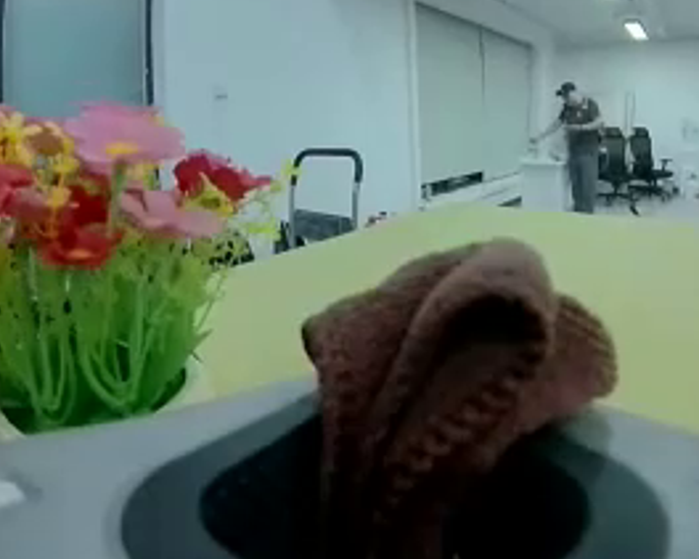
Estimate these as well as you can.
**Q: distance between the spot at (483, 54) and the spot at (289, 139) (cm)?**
334.5 centimeters.

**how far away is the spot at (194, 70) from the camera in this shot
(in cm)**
223.6 centimeters.

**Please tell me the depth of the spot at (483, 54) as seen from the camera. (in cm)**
448.4 centimeters.

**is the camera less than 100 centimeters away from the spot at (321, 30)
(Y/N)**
N.

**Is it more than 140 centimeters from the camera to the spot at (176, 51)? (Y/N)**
Y.

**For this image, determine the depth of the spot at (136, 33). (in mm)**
2175 millimeters.

